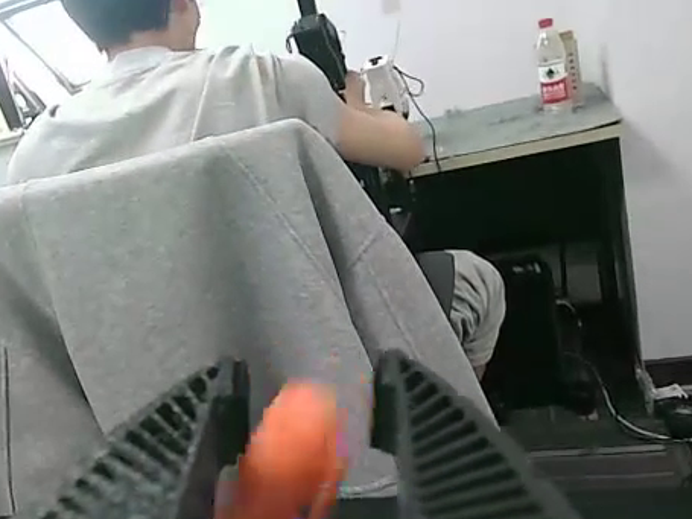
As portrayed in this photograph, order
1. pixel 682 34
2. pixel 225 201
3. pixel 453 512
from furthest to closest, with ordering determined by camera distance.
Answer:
pixel 682 34, pixel 225 201, pixel 453 512

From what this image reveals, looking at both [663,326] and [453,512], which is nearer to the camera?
[453,512]

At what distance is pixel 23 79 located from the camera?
6.701 ft

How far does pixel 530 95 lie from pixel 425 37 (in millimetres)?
288

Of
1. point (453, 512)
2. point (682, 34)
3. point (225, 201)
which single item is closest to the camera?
point (453, 512)

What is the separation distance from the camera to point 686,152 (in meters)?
1.506

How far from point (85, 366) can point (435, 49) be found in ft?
4.428

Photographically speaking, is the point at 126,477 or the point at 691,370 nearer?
the point at 126,477

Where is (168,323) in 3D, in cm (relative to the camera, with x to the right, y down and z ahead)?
(-14.9, 5.4, 56.9)

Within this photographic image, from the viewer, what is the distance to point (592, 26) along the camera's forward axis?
1.580 meters

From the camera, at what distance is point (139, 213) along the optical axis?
0.556 meters

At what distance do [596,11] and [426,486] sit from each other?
5.483 feet

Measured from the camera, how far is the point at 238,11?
180.0 centimetres

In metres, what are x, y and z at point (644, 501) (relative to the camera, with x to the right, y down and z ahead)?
(0.149, 0.121, 0.358)

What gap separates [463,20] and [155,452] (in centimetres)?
169.6

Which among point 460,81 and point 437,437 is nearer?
point 437,437

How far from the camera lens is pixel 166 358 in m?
0.573

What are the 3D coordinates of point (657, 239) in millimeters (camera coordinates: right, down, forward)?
(690, -44, 1586)

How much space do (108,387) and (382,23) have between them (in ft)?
4.449

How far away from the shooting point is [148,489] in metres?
0.094

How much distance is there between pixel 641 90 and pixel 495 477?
5.157ft

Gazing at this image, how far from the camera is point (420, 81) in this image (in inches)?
68.25

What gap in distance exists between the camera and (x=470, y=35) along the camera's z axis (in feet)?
5.464
